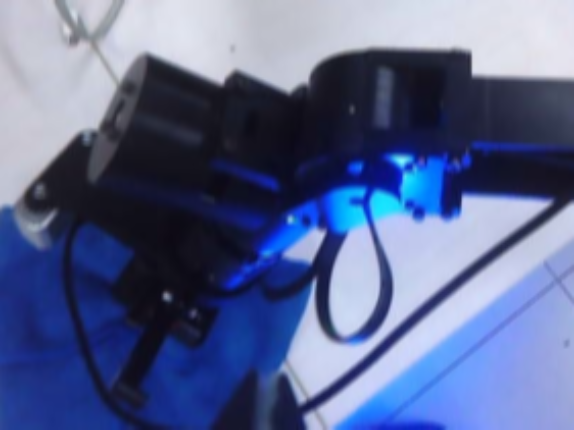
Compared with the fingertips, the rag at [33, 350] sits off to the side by 17.6 centimetres to the left.
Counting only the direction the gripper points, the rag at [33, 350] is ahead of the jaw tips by 21.9 centimetres.
